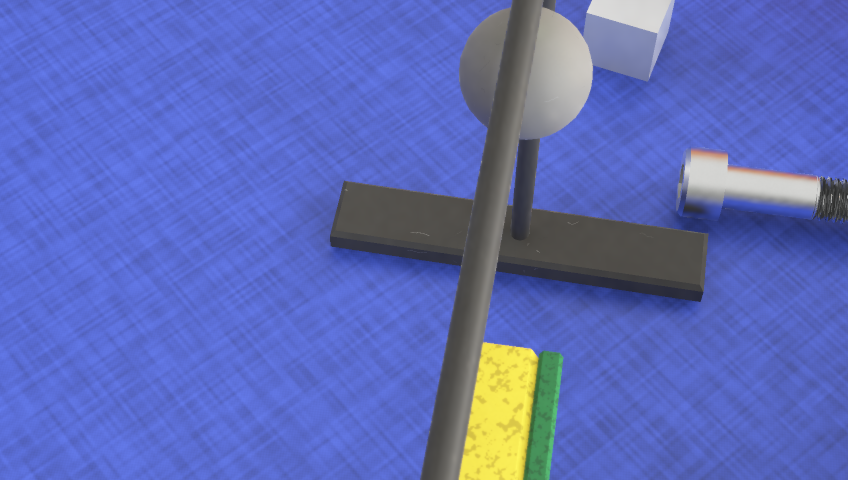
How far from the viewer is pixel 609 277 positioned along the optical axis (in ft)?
2.06

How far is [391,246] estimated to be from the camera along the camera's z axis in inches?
25.11

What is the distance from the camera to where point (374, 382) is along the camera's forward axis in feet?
2.00

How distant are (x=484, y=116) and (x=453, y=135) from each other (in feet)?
0.81

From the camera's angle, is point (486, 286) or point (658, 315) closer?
point (486, 286)

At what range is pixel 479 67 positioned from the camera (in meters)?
0.43

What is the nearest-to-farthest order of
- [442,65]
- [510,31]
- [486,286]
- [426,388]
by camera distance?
[486,286] < [510,31] < [426,388] < [442,65]

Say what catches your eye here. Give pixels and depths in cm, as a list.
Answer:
- block [627, 34]: 68.1 cm

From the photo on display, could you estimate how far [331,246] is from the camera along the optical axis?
64.6 cm

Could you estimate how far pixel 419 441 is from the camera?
59.6 centimetres

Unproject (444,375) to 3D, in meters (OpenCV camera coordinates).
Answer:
(0.005, 0.030, 0.333)

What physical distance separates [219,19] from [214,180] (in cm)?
9.7

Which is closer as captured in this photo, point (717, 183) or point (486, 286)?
point (486, 286)

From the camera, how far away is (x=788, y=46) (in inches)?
28.12

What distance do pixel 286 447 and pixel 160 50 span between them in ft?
0.72

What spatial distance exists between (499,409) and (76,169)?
0.37 meters

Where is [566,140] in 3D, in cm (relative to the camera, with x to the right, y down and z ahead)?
(6.5, -4.5, 68.2)

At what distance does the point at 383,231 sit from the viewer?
2.095ft
